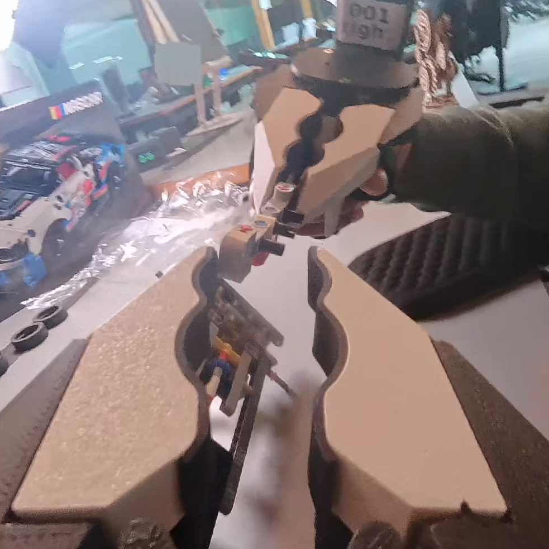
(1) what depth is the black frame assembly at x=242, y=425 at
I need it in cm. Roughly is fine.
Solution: Approximately 28 centimeters.
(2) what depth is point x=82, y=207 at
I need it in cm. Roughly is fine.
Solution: Approximately 74 centimeters.
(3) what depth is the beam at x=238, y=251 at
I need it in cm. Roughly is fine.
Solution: Approximately 15 centimeters.
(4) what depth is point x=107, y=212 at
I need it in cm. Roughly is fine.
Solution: Approximately 77 centimeters.
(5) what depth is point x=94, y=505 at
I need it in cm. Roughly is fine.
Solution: Approximately 6 centimeters.
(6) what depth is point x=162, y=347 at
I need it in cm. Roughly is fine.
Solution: Approximately 9 centimeters.
